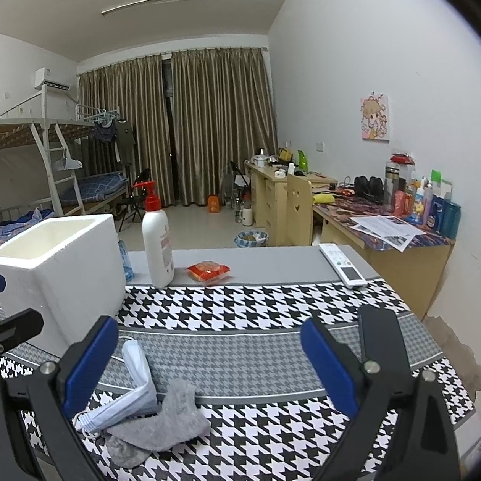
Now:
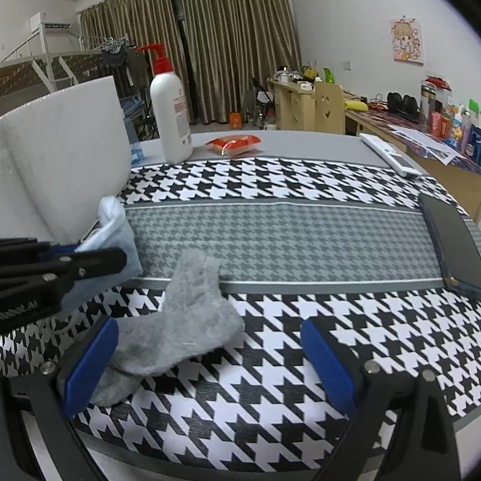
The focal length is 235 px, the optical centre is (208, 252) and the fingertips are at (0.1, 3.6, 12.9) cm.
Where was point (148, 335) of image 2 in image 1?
[153, 428]
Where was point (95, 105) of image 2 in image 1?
[101, 247]
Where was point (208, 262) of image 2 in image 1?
[188, 389]
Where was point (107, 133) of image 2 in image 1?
[108, 267]
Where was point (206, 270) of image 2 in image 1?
[187, 394]
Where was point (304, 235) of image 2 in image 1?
[253, 362]
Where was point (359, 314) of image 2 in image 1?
[285, 415]
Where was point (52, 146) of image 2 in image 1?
[70, 286]
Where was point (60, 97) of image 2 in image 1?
[76, 245]
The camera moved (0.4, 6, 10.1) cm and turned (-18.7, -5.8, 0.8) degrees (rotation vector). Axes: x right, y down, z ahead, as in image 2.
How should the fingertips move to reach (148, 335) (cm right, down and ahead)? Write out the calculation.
In image 1: (153, 428)
Lens distortion: too large to triangulate
Depth: about 13.3 cm
Right of the camera: about -3.7 cm
Down from the camera: about 5.0 cm
From the fingertips = (right, down, depth) - fingertips = (-3.7, 5.0, 13.3) - (0.1, 3.6, 12.9) = (-3.8, 1.4, 0.4) cm
Is that point where the fingertips would close? maybe
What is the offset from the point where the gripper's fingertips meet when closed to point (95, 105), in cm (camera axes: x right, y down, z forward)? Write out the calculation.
In image 1: (101, 247)
Lens distortion: too large to triangulate
Depth: about 20.8 cm
Right of the camera: about -13.1 cm
Down from the camera: about -17.1 cm
From the fingertips = (right, down, depth) - fingertips = (-13.1, -17.1, 20.8) - (0.1, 3.6, 12.9) = (-13.2, -20.7, 7.9) cm
Is that point where the fingertips would close? no
